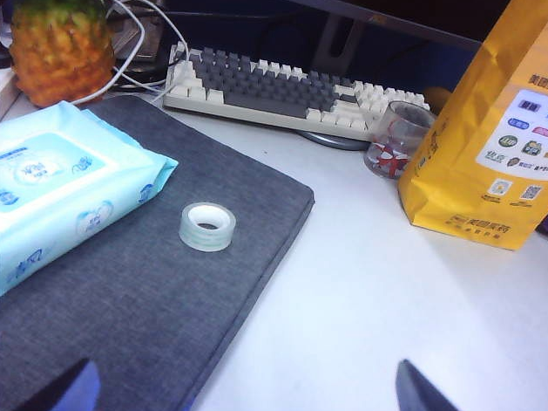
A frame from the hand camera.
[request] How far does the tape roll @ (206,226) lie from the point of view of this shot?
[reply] 35.1 cm.
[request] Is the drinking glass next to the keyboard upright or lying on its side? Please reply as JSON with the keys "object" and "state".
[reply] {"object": "drinking glass", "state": "upright"}
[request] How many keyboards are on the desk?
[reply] There is one keyboard on the desk.
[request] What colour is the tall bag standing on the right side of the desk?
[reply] The tall bag is yellow-orange.
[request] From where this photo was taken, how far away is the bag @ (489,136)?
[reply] 39.9 cm.
